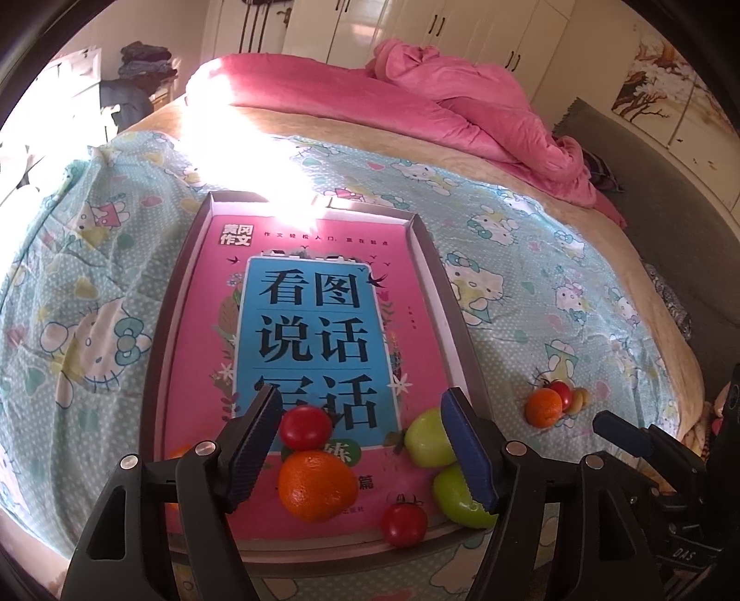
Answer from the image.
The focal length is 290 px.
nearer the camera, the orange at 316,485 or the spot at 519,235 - the orange at 316,485
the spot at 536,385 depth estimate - 246 mm
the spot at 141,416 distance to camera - 113 mm
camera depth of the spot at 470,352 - 205 mm
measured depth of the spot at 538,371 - 257 mm
